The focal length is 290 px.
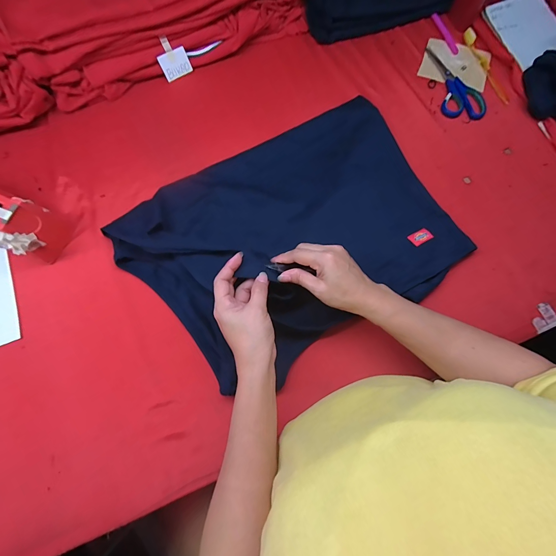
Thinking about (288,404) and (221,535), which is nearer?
(221,535)

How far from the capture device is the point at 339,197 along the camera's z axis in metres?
0.483

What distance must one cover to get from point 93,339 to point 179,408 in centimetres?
17.0

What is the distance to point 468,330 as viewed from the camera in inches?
13.16

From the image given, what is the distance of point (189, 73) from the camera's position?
0.573 m

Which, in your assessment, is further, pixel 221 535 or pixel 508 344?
pixel 508 344

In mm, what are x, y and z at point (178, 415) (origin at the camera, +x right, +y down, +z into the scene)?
(-138, 191, 403)

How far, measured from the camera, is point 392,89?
558 mm

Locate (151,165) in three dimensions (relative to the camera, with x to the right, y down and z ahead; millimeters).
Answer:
(-226, -202, 521)

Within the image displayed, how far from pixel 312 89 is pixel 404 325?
46.1 centimetres

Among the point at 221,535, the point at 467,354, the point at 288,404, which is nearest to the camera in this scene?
the point at 221,535

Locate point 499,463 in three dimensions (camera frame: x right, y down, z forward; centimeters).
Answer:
(13.6, 11.4, 17.9)

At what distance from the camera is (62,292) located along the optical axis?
18.03 inches

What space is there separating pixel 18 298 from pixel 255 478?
0.448m

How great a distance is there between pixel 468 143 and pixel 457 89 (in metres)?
0.115

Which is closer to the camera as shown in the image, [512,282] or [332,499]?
[332,499]

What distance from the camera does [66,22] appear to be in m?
0.461

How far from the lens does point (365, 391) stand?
318mm

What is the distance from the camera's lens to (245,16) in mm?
543

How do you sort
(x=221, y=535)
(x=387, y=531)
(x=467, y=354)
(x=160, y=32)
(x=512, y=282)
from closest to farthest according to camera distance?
(x=387, y=531), (x=221, y=535), (x=467, y=354), (x=512, y=282), (x=160, y=32)

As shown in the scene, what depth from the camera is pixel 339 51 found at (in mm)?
586

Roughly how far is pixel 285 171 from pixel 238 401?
0.369 meters

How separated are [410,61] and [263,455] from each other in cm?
73.1
